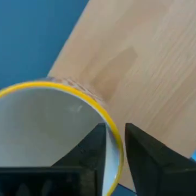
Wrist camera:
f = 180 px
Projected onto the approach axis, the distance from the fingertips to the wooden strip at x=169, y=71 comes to 9.2 centimeters.
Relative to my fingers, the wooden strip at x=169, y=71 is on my right.
